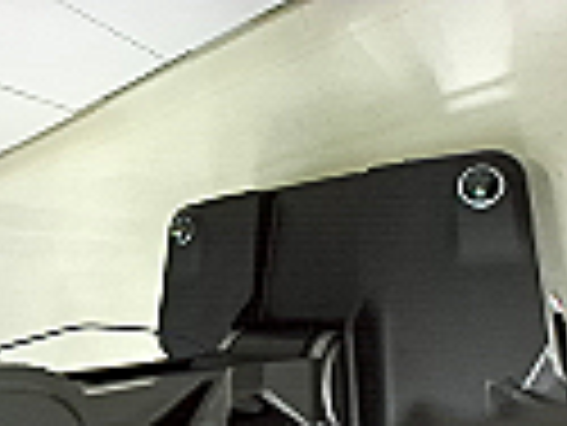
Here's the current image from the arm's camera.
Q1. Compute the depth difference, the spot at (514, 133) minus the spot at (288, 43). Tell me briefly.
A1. -32.7 cm.

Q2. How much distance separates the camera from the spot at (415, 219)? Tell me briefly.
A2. Roughly 54.1 cm from the viewpoint.

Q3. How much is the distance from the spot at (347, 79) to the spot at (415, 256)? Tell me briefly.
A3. Just about 57.0 cm.

